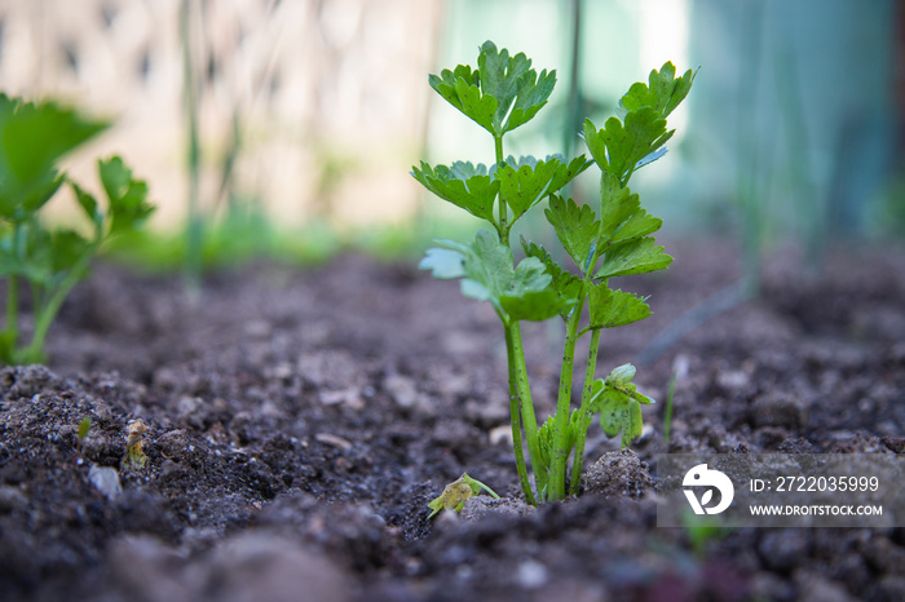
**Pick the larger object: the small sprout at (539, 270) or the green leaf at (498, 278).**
small sprout

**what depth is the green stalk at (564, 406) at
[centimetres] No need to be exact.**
28

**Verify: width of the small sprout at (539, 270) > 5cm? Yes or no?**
Yes

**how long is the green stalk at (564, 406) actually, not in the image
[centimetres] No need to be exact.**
7

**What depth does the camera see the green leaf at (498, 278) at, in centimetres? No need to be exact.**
27

